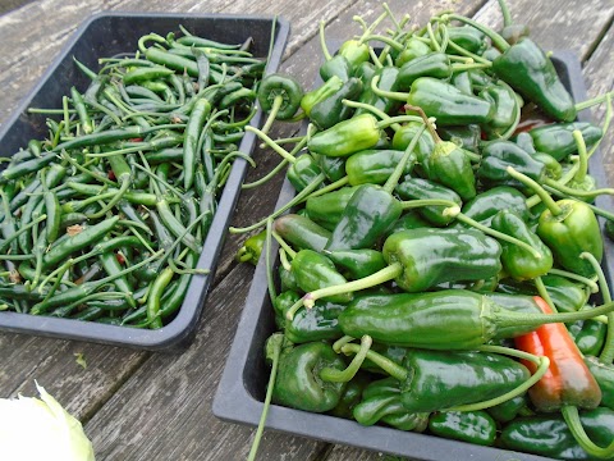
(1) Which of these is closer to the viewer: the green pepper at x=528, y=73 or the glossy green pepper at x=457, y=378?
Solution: The glossy green pepper.
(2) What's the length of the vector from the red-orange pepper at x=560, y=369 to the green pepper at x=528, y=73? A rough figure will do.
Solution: 239 mm.
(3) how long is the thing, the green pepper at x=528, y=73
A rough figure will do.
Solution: 120 mm.
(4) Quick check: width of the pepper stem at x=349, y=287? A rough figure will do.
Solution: 6 mm.
